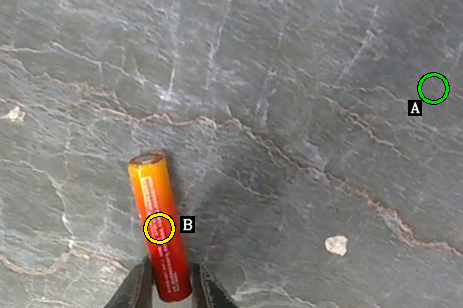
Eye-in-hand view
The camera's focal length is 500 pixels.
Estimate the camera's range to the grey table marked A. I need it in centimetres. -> 12.7 cm
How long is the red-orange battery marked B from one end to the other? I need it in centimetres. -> 4.5 cm
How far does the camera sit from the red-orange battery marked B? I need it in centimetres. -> 13.8 cm
